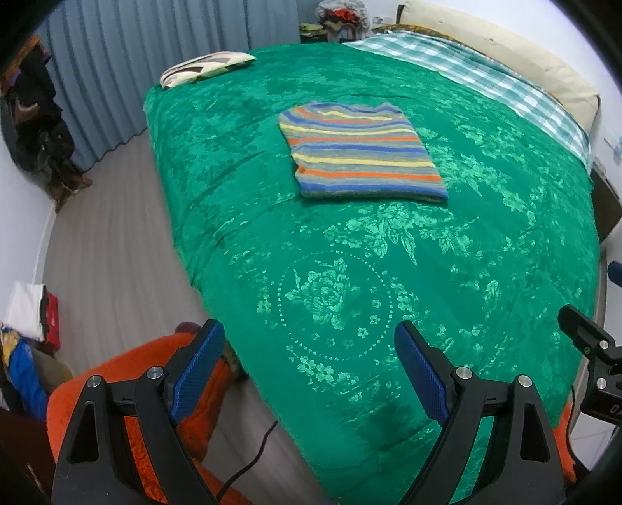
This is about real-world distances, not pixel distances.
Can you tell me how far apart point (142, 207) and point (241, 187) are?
3.608ft

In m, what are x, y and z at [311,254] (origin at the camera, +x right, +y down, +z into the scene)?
(0.003, -0.003, 0.226)

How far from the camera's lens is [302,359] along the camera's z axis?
0.172 m

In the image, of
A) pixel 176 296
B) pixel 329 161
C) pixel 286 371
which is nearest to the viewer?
pixel 286 371

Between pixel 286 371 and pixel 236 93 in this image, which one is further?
pixel 236 93

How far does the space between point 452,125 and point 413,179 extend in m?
0.297

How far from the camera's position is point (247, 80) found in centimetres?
59.0

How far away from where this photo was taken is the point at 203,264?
242 mm

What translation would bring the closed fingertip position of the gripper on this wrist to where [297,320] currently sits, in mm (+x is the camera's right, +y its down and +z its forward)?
(-8, 17, 60)

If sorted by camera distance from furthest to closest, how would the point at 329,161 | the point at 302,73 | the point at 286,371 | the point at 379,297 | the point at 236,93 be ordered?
the point at 302,73 > the point at 236,93 > the point at 329,161 > the point at 379,297 > the point at 286,371

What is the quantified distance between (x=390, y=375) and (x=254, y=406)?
1.891 ft

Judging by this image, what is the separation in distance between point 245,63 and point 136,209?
35.46 inches

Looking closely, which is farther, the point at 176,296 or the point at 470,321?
the point at 176,296

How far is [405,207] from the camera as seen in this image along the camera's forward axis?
0.854 ft

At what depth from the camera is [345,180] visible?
264 millimetres

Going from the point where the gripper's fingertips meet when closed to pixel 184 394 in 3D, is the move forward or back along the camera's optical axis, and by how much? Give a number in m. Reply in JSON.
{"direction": "back", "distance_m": 0.067}

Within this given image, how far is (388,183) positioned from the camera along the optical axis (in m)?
0.263

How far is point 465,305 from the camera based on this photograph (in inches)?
7.35

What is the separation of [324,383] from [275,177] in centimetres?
24.3

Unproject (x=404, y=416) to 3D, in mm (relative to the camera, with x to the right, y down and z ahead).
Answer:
(70, 115, 136)

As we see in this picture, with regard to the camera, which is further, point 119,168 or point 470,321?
point 119,168

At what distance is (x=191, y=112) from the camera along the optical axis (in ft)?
1.494

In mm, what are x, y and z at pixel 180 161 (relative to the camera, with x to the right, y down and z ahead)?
(-213, -159, 338)

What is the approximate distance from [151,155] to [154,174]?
0.318 meters

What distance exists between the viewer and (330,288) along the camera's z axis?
205 mm

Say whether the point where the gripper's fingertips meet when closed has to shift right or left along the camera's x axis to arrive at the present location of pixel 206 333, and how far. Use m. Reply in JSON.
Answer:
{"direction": "left", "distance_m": 0.044}

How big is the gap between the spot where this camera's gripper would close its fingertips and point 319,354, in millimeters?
59
